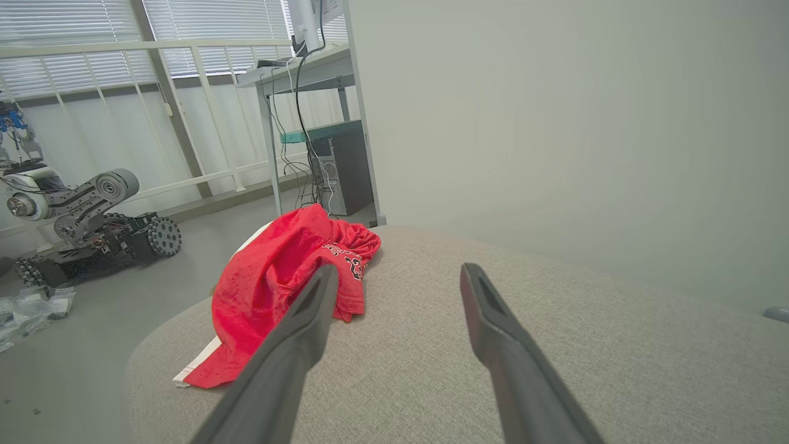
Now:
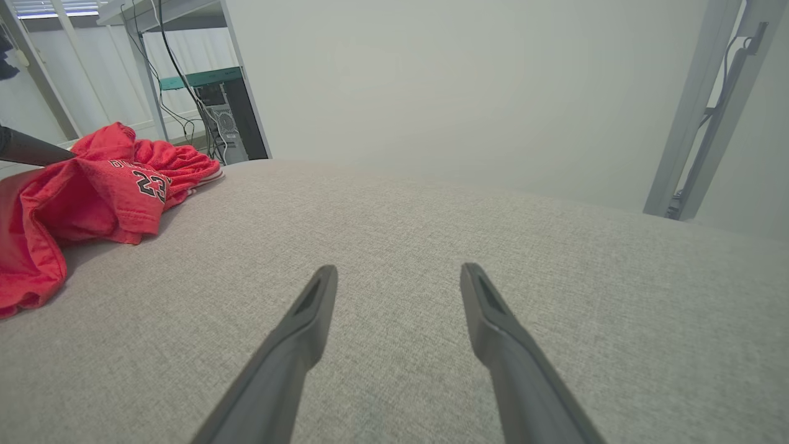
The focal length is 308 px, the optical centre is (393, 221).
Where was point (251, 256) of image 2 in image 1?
[469, 355]
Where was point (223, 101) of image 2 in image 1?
[330, 153]
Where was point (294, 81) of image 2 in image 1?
[411, 147]
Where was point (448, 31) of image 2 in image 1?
[582, 119]
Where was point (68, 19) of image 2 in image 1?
[206, 78]
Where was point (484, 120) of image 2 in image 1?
[615, 201]
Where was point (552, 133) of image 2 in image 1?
[693, 221]
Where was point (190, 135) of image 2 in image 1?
[289, 175]
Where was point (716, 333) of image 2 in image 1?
out of view
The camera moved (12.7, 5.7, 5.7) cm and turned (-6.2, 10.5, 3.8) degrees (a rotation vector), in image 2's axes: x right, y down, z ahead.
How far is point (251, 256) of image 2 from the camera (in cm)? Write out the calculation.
Same point in image 1: (469, 355)
Lens distortion: small
With the camera's turn undone = (469, 355) rotated by (6.2, -10.5, -3.8) degrees = (416, 311)
Shift in x = 416 - 251 = 165 px
Pixels from centre = 416 - 393 = 23 px
Depth = (focal length * move right - pixels from centre * move ahead) / shift = (308 * 12.7 - 23 * 5.7) / 165 = (3911.6 - 131.1) / 165 = 3780.5 / 165 = 22.9 cm
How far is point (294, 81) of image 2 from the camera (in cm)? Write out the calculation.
Same point in image 1: (411, 147)
Lens distortion: small
With the camera's turn undone = (411, 147) rotated by (6.2, -10.5, -3.8) degrees = (348, 111)
Shift in x = 348 - 294 = 54 px
Pixels from centre = 348 - 393 = -45 px
Depth = (focal length * move right - pixels from centre * move ahead) / shift = (308 * 12.7 - (-45) * 5.7) / 54 = (3911.6 - (-256.5)) / 54 = 4168.1 / 54 = 77.2 cm
